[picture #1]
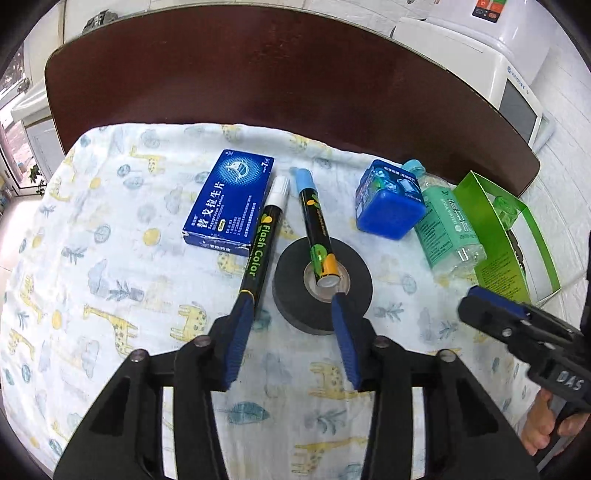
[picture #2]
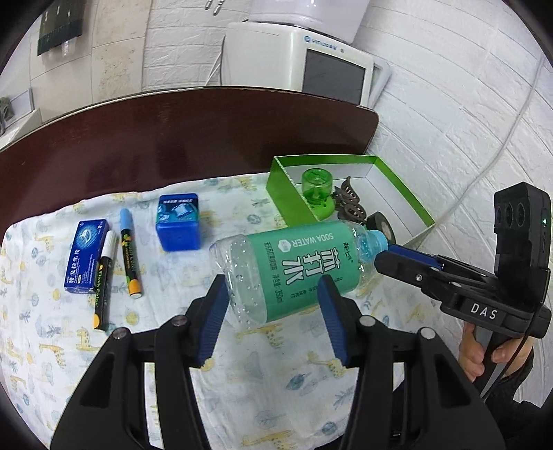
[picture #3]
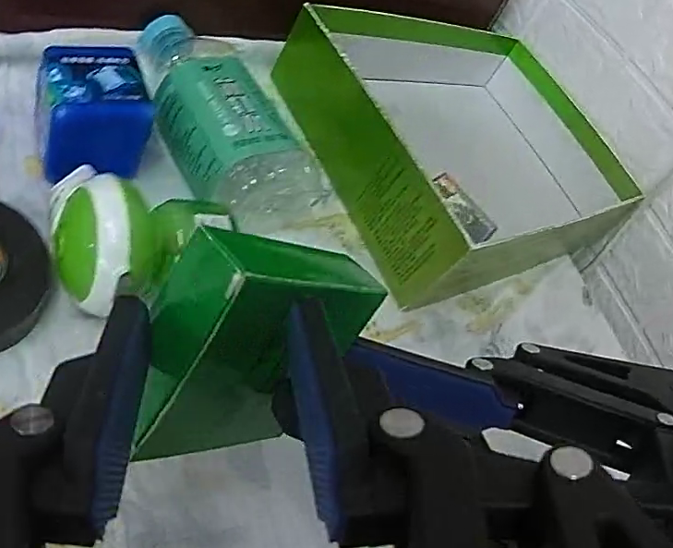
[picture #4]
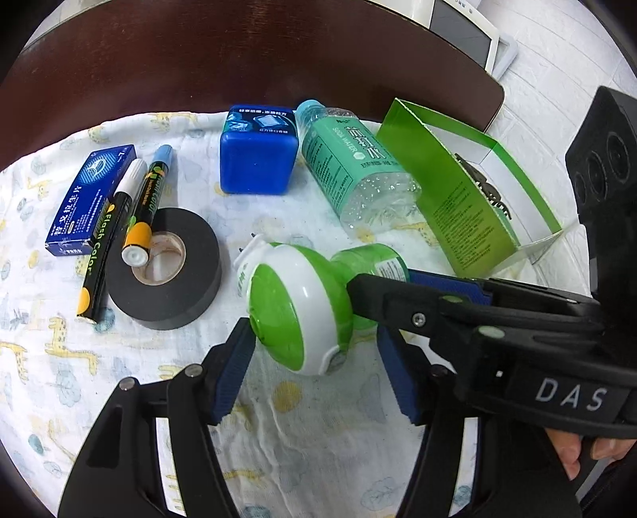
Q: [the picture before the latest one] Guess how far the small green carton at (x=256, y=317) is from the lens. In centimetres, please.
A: 12.1
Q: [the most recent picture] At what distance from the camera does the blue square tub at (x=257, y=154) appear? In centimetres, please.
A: 14.7
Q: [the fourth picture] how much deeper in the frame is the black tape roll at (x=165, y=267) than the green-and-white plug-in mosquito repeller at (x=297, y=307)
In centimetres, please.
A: 4.2
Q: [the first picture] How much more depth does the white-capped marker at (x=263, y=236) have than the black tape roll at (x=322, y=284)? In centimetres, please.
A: 3.1
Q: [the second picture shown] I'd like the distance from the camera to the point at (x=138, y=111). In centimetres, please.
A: 18.5
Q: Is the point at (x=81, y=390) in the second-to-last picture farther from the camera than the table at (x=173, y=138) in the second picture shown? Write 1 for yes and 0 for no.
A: 0
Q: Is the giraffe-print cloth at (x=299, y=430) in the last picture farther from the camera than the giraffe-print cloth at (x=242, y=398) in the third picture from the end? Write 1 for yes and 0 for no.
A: 0
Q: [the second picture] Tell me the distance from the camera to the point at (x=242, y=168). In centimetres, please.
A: 33.4
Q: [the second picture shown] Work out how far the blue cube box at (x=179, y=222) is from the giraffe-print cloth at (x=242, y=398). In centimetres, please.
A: 20.7
